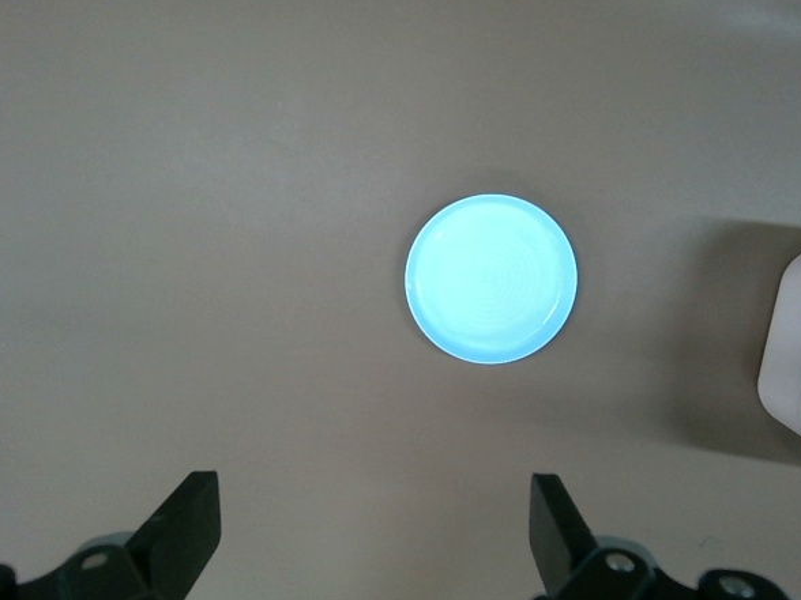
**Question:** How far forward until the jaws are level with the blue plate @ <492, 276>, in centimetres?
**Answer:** 43.0 cm

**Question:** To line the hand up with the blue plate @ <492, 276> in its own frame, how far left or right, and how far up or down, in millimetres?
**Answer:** 104 mm to the right, then 55 mm up

